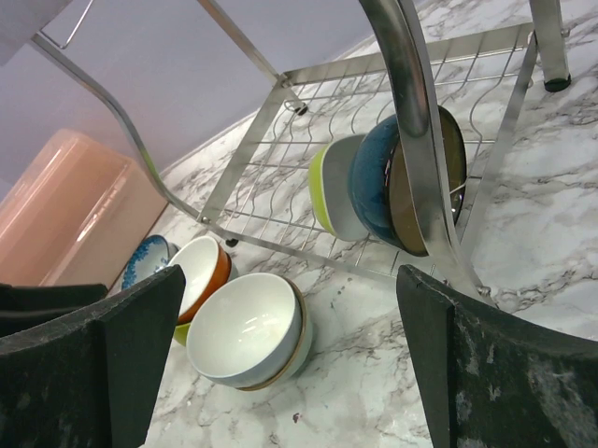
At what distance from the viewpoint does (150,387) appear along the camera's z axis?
4.70 inches

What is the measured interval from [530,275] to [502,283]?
23 millimetres

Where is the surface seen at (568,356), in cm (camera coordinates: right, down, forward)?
(4.0, 2.0, 5.5)

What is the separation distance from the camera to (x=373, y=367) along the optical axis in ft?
1.161

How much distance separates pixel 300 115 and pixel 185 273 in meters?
0.341

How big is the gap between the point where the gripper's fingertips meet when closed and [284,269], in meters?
0.340

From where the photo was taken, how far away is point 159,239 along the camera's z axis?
1.795 feet

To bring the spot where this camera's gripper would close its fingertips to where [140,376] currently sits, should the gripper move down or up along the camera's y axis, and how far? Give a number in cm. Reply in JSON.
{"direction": "down", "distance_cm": 2.7}

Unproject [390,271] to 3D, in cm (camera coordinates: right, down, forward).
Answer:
(9.5, 4.8, 39.5)

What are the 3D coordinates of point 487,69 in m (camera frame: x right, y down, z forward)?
(0.231, -0.196, 0.451)

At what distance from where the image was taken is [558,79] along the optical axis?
0.375 metres

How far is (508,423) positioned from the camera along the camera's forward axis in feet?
0.228

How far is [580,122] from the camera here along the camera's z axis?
35.1cm

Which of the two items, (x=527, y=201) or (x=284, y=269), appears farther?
(x=284, y=269)

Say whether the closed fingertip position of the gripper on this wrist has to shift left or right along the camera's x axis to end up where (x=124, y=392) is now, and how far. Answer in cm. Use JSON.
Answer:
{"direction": "left", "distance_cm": 4.4}

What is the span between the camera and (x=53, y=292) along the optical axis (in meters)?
0.351

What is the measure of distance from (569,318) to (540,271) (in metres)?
0.044

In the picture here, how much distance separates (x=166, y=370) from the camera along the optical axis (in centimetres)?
52.5

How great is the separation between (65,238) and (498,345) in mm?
738

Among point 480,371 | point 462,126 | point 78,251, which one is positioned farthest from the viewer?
point 78,251

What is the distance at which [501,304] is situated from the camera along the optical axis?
1.032 feet

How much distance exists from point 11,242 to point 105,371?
2.190 ft

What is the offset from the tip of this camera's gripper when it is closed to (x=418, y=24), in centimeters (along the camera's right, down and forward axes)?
(5.8, -11.0, 1.3)

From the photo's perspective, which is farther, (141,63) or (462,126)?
(141,63)

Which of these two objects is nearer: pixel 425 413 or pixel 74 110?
pixel 425 413

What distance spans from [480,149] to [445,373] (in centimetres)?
36.4

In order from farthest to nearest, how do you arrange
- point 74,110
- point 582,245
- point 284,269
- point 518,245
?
point 74,110 → point 284,269 → point 518,245 → point 582,245
